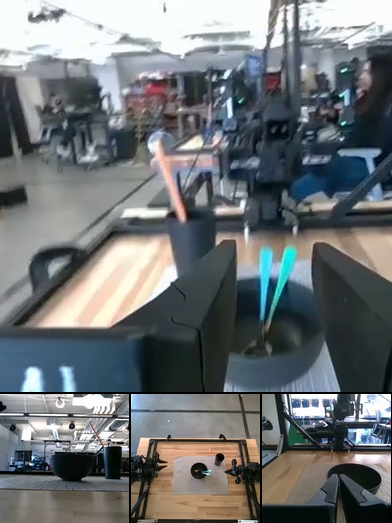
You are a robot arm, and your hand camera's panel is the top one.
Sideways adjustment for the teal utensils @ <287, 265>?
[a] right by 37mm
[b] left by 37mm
a
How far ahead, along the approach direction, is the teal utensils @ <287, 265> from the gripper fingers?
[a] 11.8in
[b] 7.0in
a
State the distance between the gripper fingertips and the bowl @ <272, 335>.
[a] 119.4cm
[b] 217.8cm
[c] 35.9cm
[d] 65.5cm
c
